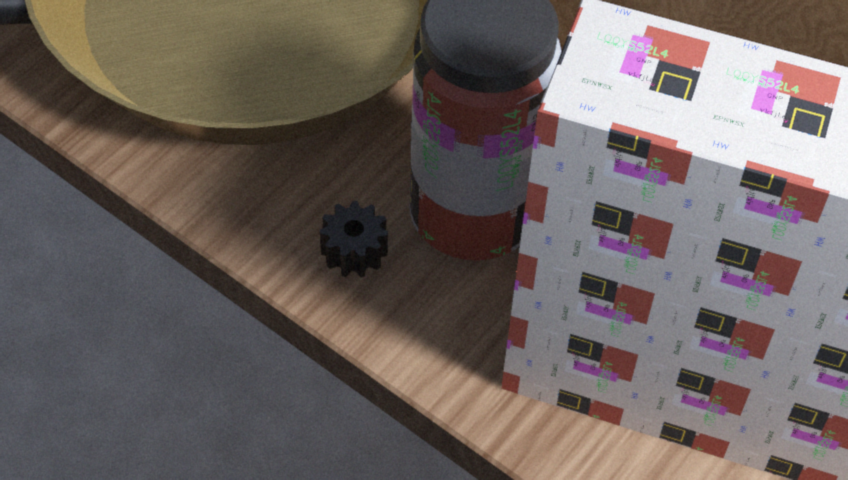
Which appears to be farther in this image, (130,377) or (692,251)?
(130,377)

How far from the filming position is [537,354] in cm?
72.1

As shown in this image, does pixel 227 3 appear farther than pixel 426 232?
Yes

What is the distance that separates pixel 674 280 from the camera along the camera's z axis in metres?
0.64

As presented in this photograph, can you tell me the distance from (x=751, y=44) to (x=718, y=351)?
138 mm

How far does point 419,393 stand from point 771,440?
0.17 meters

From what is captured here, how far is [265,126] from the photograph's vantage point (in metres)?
0.79

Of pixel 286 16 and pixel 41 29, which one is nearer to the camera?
pixel 41 29

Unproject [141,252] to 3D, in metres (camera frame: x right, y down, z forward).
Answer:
(-0.337, 0.015, 1.897)

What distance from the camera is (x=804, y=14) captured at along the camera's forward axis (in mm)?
677

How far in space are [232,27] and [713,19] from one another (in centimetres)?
28.6

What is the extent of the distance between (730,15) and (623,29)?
0.12 m

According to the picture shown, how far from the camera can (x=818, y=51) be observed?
27.03 inches

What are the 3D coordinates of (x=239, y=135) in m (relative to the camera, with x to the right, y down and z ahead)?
(-0.094, -0.053, 0.808)

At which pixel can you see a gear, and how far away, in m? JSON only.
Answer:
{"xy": [354, 239], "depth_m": 0.782}

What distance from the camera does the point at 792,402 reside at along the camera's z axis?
68.1 centimetres

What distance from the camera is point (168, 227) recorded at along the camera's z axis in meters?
0.81

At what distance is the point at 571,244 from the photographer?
64.3cm
